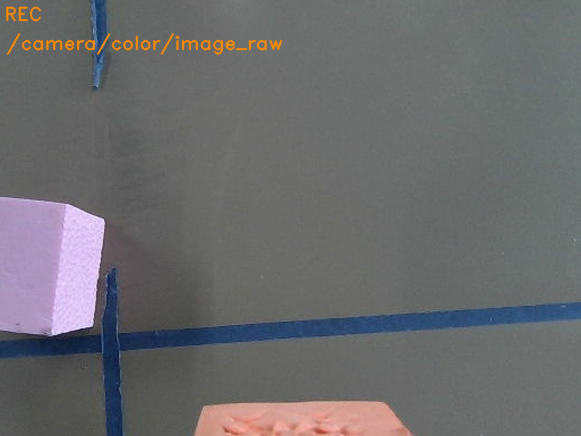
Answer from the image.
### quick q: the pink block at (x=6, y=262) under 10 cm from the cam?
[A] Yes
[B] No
[B] No

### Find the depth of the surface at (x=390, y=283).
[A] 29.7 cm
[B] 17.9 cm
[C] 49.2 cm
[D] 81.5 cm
[A] 29.7 cm

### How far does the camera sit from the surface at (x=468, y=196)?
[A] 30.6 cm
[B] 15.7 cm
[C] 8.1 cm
[A] 30.6 cm

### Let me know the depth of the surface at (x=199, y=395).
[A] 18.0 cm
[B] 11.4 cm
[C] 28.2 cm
[C] 28.2 cm

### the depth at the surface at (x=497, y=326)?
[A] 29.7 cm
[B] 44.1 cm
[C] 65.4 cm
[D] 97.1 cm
[A] 29.7 cm

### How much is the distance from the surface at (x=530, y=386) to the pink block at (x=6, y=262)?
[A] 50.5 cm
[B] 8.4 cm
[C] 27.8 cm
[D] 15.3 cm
[C] 27.8 cm

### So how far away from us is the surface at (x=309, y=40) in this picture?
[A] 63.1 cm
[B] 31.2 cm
[B] 31.2 cm

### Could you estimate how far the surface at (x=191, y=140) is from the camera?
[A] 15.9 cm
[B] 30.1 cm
[B] 30.1 cm

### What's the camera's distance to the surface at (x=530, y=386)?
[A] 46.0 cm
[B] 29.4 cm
[B] 29.4 cm

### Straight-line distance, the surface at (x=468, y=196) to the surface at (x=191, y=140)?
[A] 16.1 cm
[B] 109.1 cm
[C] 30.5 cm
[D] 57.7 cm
[A] 16.1 cm

